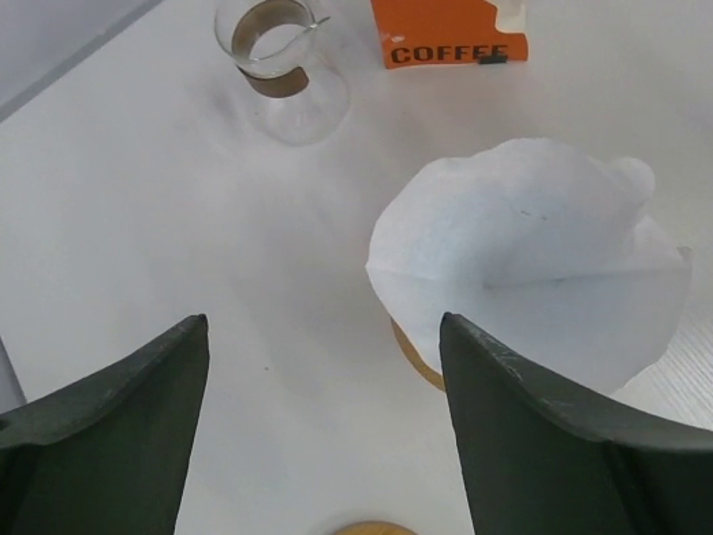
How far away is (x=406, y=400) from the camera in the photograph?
17.23 inches

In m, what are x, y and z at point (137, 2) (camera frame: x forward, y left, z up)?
(0.563, 0.239, 0.290)

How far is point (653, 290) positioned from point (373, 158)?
1.038ft

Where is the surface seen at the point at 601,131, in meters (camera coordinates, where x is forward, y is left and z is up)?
(0.451, -0.204, 0.113)

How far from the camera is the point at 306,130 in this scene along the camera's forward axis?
49.7 cm

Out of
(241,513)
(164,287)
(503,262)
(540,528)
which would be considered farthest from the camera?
(164,287)

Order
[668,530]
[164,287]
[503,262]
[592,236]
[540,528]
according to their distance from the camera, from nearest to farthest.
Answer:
[668,530]
[540,528]
[592,236]
[503,262]
[164,287]

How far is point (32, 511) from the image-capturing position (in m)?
0.060

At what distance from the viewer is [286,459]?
0.445 m

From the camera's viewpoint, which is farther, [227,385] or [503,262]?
[227,385]

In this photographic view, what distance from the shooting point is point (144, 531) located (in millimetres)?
97

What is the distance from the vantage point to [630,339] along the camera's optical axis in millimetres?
200

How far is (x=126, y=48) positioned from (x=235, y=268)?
279 millimetres

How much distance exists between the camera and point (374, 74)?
0.496 metres

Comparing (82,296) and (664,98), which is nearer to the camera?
(664,98)

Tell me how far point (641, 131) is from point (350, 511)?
1.277ft

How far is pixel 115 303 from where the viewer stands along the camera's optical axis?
499 millimetres

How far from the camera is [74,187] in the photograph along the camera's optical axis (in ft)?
1.744

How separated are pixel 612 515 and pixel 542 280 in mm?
192

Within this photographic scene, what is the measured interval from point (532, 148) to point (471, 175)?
2.4cm

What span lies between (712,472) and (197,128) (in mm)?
531

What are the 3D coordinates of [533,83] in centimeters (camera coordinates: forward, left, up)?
(46.8, -15.3, 16.0)

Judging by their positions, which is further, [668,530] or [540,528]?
[540,528]
